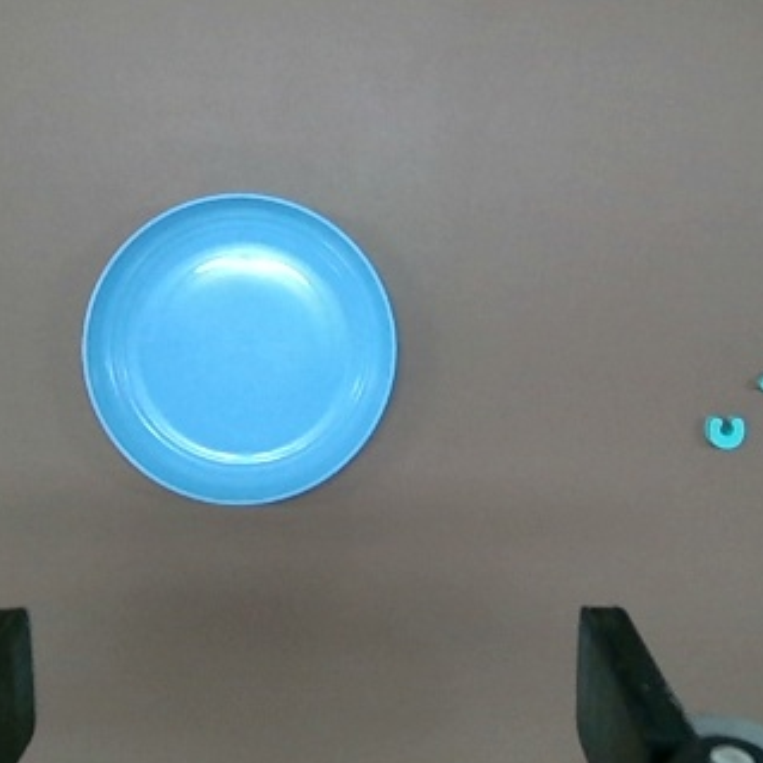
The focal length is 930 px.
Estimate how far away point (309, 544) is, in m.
0.615
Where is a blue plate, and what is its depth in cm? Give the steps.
Location: (240, 326)
Opposite edges: (129, 459), (349, 239)
Size in pixels = √((349 - 129)² + (459 - 239)²) = 311 px
Actual size ≈ 19.9 cm
Depth = focal length · actual size / size in pixels = 930 · 19.9 / 311 = 59.5 cm
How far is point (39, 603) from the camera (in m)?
0.607
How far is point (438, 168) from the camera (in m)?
0.619
